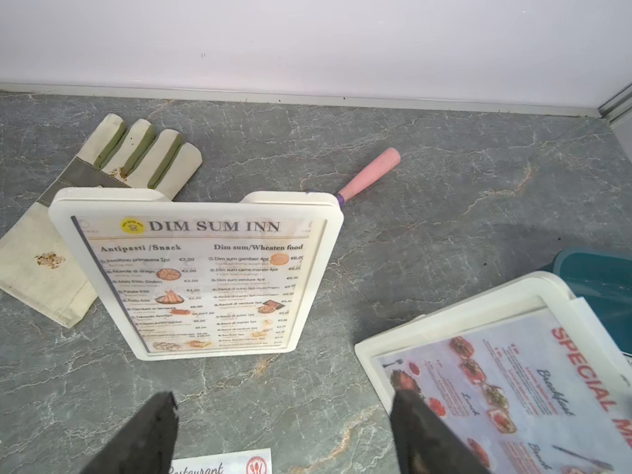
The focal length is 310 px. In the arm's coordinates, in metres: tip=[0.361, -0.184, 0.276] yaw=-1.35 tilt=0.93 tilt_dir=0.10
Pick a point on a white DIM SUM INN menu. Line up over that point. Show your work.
White DIM SUM INN menu: at (205, 280)
Spot straight below the gripper: (239, 398)
Gap right in the image ≈ -0.035 m
Gap up in the image ≈ 0.076 m
Image right, in the arm's axes = (cos(yaw), sin(yaw)) = (cos(-1.35), sin(-1.35)) = (0.219, -0.976)
Image up, in the arm's axes = (-sin(yaw), cos(yaw)) = (0.976, 0.219)
Move = gap right × image right + gap up × image up = -0.035 × (0.219, -0.976) + 0.076 × (0.976, 0.219) = (0.067, 0.051) m
Goal = tip + move = (0.361, -0.184) + (0.067, 0.051) = (0.428, -0.133) m
Distance to move = √(0.067² + 0.051²) = 0.084 m
Lined up already (within 0.02 m)? 0.084 ≥ 0.02, so no
